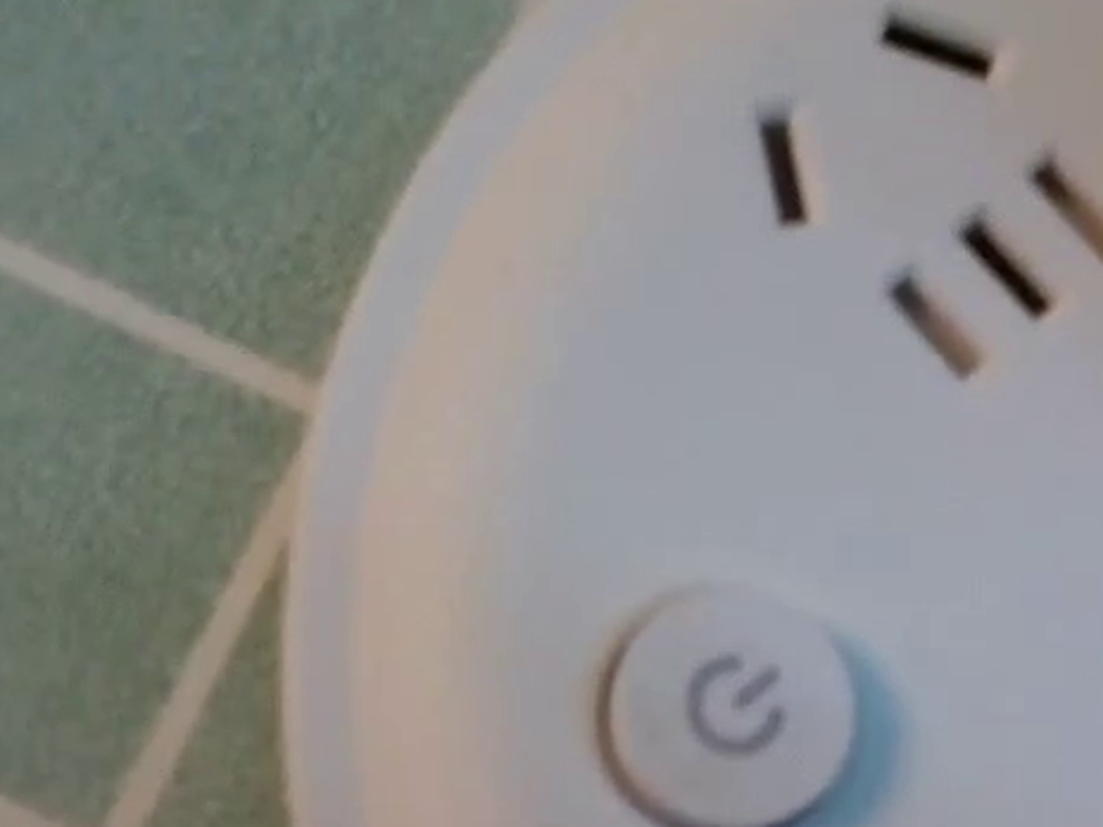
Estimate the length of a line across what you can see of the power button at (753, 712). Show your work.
Real size ≈ 1.5 cm
Opposite edges: (604, 712), (856, 712)
Size in the image = 856 - 604 = 252 px
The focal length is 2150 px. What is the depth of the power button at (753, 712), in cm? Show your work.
Distance = focal length · real size / size in the image = 2150 · 1.5 / 252 = 12.8 cm
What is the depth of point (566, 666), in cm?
13.1
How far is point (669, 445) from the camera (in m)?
0.13
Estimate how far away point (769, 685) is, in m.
0.13
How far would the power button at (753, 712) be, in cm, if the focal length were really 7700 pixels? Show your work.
Distance = focal length · real size / size in the image = 7700 · 1.5 / 252 = 45.8 cm
